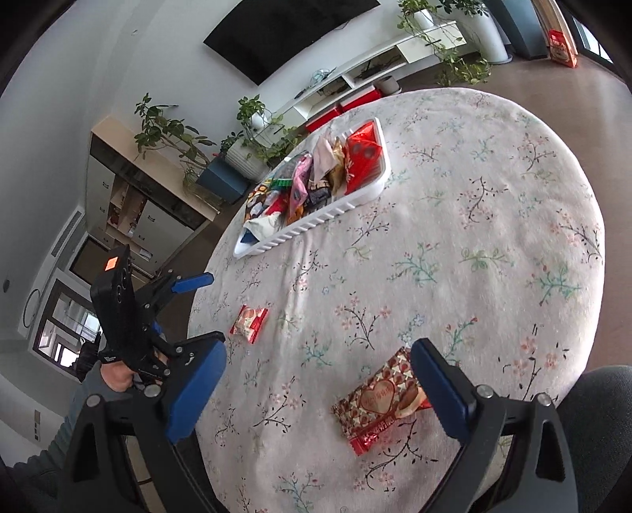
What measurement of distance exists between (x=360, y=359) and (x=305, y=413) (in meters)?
0.066

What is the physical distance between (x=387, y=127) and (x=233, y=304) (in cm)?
38.1

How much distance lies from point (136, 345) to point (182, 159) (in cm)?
284.2

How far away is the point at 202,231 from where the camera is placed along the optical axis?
318.9 cm

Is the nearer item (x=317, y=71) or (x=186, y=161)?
(x=317, y=71)

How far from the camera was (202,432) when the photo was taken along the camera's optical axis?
24.8 cm

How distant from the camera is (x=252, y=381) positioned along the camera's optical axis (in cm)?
24.2

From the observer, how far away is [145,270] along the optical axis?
14.364 ft

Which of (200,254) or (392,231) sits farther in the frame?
(200,254)

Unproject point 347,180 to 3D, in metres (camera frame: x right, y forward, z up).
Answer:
(0.039, 0.287, 0.119)

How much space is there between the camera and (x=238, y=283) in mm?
385

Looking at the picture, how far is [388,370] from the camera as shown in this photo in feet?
0.470

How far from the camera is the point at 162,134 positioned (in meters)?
1.981

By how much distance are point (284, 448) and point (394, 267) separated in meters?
0.184

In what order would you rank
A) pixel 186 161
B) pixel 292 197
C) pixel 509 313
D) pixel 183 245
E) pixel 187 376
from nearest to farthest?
pixel 187 376 < pixel 509 313 < pixel 292 197 < pixel 186 161 < pixel 183 245

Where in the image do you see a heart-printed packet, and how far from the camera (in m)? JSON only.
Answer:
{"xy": [379, 402], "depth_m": 0.135}

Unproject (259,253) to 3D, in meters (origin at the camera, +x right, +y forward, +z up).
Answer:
(-0.092, 0.380, 0.033)

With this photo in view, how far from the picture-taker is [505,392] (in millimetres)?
92
